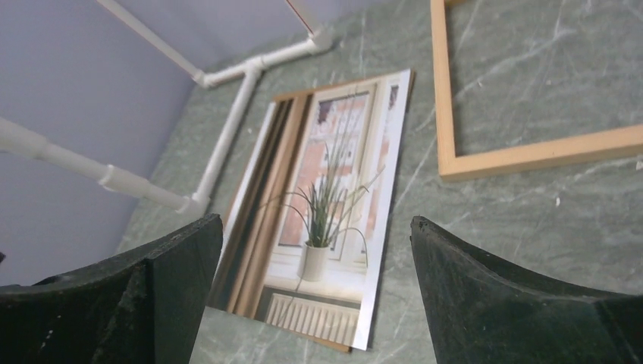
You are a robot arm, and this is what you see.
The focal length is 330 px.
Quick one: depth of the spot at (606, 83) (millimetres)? That's 350 mm.
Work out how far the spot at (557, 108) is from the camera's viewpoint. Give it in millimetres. I'd say 366 mm.
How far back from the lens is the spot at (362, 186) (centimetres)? That's 45.5 cm.
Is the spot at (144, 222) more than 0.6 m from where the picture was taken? Yes
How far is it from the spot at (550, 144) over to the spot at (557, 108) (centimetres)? Looks like 6.4 cm.
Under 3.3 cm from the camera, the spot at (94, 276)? No
